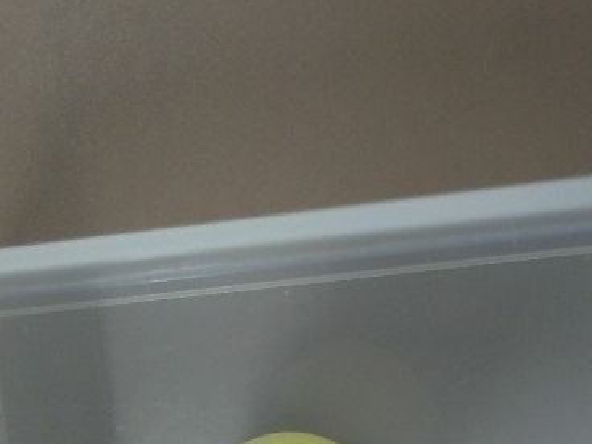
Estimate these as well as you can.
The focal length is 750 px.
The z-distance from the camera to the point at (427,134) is 220 mm.
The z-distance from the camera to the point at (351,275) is 224 mm.
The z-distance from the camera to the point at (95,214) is 241 mm.
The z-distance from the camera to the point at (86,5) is 242 mm.
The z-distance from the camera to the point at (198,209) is 234 mm.
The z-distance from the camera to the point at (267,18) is 230 mm.
